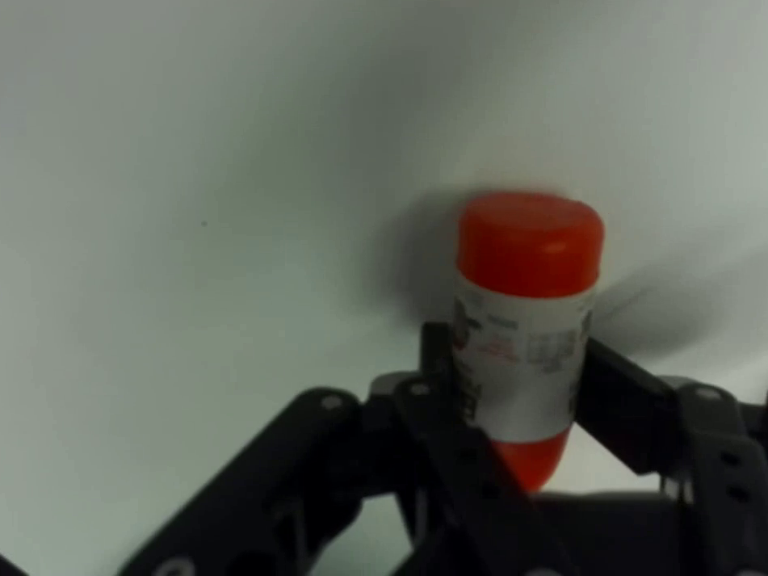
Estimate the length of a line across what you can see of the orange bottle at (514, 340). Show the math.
True span: about 3.2 cm
Edges: (451, 332), (584, 349)
Span in pixels = sqrt((584 - 451)^2 + (349 - 332)^2) = 134 px
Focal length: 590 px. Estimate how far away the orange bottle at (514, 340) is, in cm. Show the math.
Distance = focal length * true span / span in pixels = 590 * 3.2 / 134 = 14.1 cm
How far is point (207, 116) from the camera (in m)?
0.154
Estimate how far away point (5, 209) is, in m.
0.175
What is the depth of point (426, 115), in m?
0.146
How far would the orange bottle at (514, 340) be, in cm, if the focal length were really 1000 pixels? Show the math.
Distance = focal length * true span / span in pixels = 1000 * 3.2 / 134 = 23.9 cm
